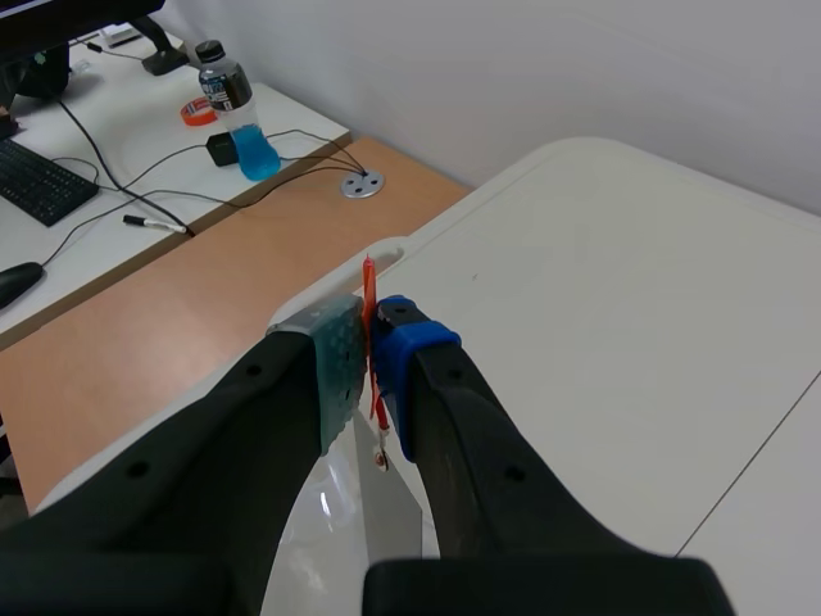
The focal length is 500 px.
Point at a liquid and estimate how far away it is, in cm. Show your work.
Position in the image: (261, 161)
Endpoints: (242, 127), (267, 177)
Size in the image = sqrt((267 - 242)**2 + (177 - 127)**2) = 56 px
Physical size ~ 9.2 cm
Distance = focal length * physical size / size in the image = 500 * 9.2 / 56 = 82.1 cm
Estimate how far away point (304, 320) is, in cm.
10.8
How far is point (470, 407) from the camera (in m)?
0.08
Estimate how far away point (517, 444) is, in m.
0.07
